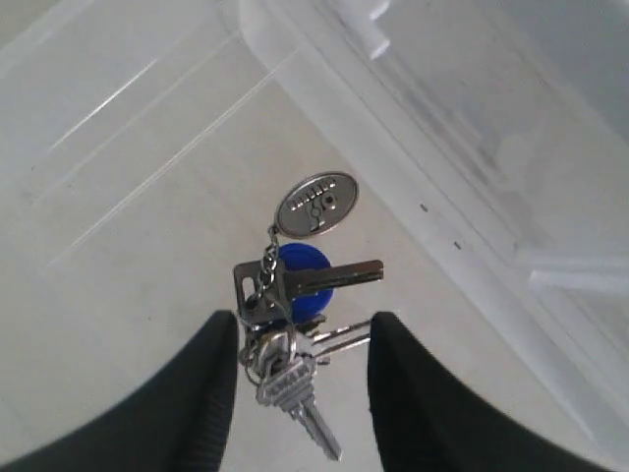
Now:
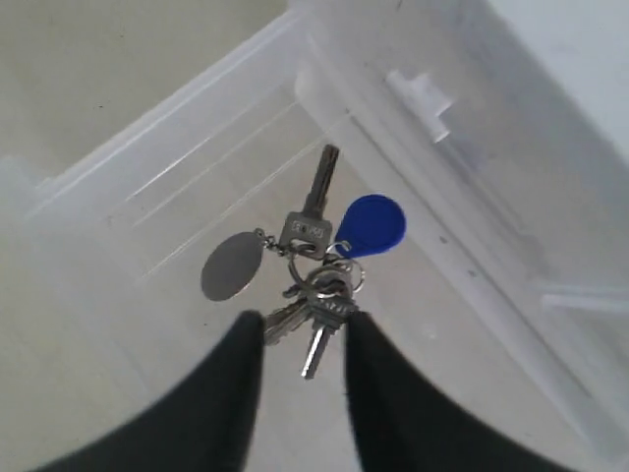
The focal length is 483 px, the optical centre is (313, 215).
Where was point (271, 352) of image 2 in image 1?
hidden
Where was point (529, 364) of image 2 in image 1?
[523, 349]
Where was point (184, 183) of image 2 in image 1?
[115, 147]
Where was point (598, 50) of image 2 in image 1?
out of view
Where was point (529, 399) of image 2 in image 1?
[523, 390]
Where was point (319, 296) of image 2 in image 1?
moved
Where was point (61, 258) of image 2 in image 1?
out of view
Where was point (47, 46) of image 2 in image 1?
out of view
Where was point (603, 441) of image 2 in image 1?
[610, 436]
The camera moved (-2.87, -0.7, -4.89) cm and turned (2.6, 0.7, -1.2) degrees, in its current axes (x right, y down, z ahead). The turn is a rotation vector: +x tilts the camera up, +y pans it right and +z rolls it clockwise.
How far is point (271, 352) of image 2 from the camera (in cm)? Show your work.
In image 1: hidden, so can't triangulate
Depth ≈ 31.8 cm
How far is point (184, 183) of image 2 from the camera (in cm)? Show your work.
In image 1: (115, 147)
Lens distortion: small
Without the rotation = (115, 147) rotated by (-2.6, -0.7, 1.2) degrees = (110, 165)
Parallax in x = 110 - 184 = -74 px
Pixels from centre = 110 - 313 = -203 px
Depth = (focal length · move right - pixels from centre · move ahead) / parallax = (483 · (-2.87) - (-203) · (-4.89)) / (-74) = (-1386.21 - 992.67) / (-74) = -2378.88 / (-74) = 32.1 cm
